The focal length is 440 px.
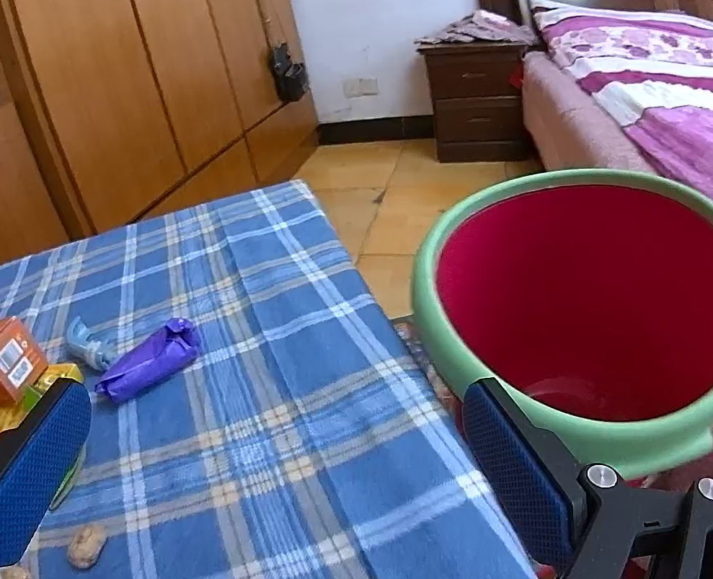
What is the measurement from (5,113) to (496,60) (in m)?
1.68

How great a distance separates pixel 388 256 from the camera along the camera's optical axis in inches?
54.28

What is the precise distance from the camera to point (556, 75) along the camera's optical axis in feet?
4.04

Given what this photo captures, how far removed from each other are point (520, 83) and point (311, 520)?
5.927 ft

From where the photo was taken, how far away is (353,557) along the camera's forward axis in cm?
16.2

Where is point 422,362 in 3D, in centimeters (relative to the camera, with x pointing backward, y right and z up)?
(-26.0, 3.9, -4.3)

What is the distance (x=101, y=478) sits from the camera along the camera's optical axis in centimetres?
19.9

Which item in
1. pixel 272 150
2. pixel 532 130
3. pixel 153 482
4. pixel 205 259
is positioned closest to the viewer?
pixel 153 482

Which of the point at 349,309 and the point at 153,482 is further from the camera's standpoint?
the point at 349,309

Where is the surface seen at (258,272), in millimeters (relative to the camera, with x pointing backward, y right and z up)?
(-349, -78, 14)

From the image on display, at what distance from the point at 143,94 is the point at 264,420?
1091 mm

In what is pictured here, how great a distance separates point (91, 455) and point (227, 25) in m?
1.57

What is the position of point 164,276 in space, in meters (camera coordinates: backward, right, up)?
(-0.367, -0.168, 0.010)

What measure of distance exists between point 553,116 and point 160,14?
3.828 feet

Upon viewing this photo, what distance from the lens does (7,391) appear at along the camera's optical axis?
0.691ft

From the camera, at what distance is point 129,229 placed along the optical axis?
18.37 inches

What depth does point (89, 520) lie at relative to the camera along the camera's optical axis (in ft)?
0.58

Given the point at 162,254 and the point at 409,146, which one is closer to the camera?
the point at 162,254

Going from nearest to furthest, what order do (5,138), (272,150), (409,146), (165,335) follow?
(165,335) < (5,138) < (272,150) < (409,146)

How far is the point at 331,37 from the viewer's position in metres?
1.96

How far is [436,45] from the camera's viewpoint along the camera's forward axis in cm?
161.7

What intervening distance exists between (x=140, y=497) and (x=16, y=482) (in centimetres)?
15.2

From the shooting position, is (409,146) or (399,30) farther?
(409,146)
